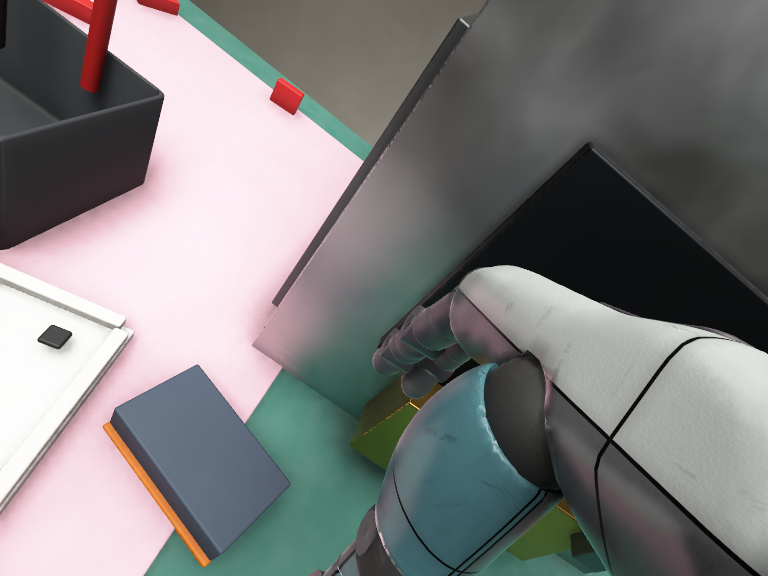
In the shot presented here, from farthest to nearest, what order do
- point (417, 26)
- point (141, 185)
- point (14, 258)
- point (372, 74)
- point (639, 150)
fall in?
point (372, 74), point (417, 26), point (141, 185), point (14, 258), point (639, 150)

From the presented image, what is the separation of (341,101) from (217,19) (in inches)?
29.73

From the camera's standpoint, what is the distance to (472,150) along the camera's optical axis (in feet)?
0.808

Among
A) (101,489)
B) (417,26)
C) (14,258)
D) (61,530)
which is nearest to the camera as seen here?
(61,530)

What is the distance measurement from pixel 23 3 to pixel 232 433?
0.449 metres

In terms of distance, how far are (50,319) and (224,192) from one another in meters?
0.263

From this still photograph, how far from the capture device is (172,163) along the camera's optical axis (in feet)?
1.674

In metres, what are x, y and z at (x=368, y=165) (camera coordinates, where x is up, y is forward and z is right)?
(0.092, 0.303, -0.012)

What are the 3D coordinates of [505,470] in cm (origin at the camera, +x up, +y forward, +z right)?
(-4.0, 8.8, 2.6)

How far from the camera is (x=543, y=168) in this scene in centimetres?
24.1

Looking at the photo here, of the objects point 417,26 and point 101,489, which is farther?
point 417,26

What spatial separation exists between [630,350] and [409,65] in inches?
86.00

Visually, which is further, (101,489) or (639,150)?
(101,489)

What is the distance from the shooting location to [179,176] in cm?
50.4

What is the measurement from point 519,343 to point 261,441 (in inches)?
13.01

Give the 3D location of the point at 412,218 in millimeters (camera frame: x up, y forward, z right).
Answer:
(49, 284, 20)

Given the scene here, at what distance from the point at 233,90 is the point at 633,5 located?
0.659m

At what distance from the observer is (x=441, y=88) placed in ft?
0.761

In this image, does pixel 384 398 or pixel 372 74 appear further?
pixel 372 74

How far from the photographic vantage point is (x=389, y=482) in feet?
0.354

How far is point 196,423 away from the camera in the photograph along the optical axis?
0.320m

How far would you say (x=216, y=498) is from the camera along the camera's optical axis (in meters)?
0.296

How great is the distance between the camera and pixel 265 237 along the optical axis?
52.3 cm
